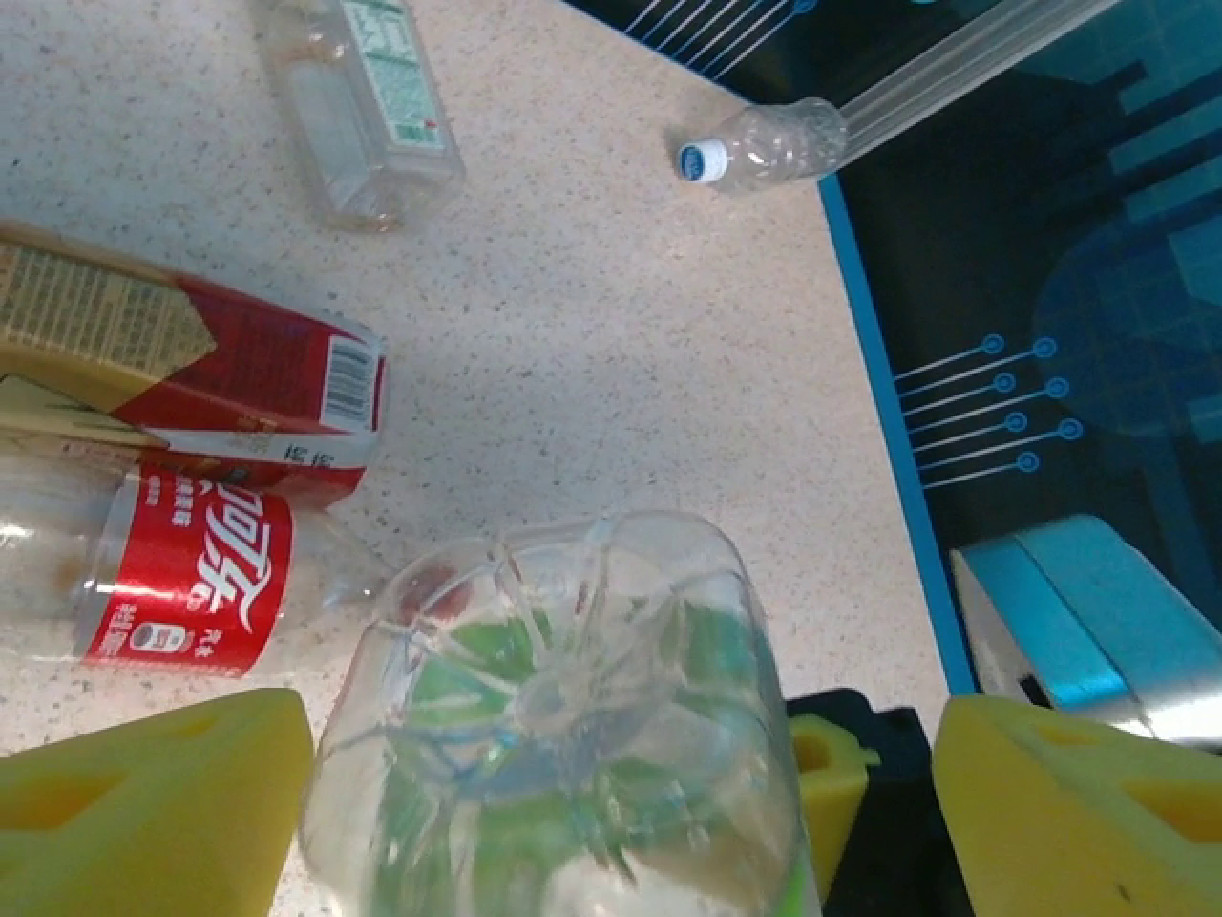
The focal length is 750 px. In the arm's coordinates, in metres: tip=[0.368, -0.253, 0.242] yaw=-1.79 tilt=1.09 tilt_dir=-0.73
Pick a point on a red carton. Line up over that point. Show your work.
Red carton: pixel (191, 383)
Where the gripper would land: (157, 754)
Offset right in the picture ≈ -0.029 m, ignoring height (the point only appears right of the landing spot because of the viewpoint)
Offset up in the picture ≈ 0.104 m
Picture right, in the arm's axes = (cos(yaw), sin(yaw)) = (cos(-1.79), sin(-1.79)) = (-0.217, -0.976)
Picture up, in the arm's axes = (-sin(yaw), cos(yaw)) = (0.976, -0.217)
Move = offset right × picture right + offset up × picture up = -0.029 × (-0.217, -0.976) + 0.104 × (0.976, -0.217) = (0.108, 0.006) m
Target = tip + move = (0.368, -0.253) + (0.108, 0.006) = (0.476, -0.247) m
Distance to move = √(0.108² + 0.006²) = 0.108 m
Lined up before moving (within 0.02 m)? 0.108 ≥ 0.02, so no
